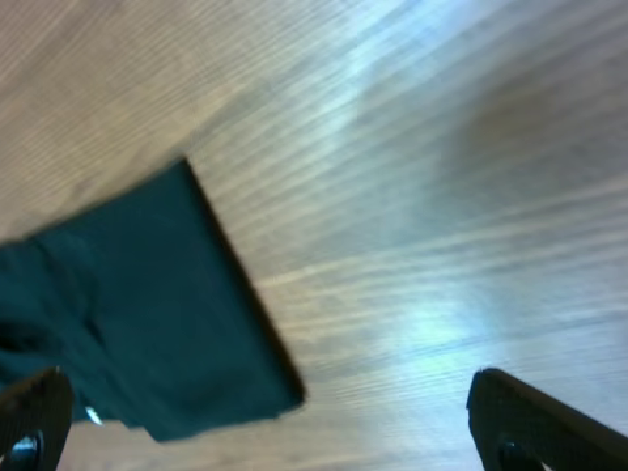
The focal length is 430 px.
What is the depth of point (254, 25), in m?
0.238
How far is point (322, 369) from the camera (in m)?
0.314
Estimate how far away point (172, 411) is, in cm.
38.2
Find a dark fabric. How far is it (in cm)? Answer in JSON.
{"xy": [111, 298], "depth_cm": 36.8}
